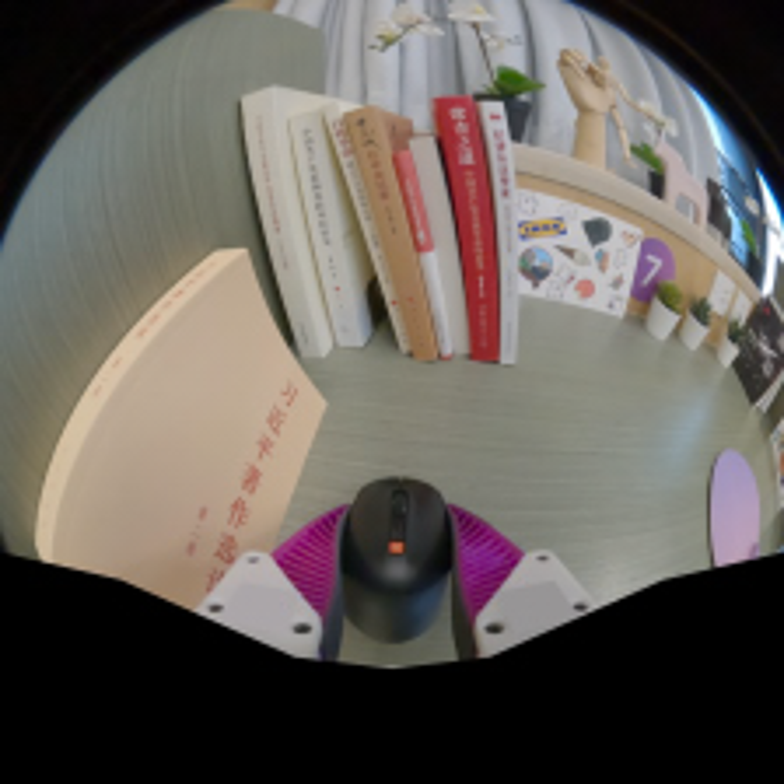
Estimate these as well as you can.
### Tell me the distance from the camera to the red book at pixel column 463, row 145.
15 centimetres

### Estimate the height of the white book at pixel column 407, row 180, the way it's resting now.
19 centimetres

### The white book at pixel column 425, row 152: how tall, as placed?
20 centimetres

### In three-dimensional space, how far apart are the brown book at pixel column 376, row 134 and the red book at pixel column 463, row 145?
6 centimetres

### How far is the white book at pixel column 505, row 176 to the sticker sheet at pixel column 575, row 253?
24 centimetres

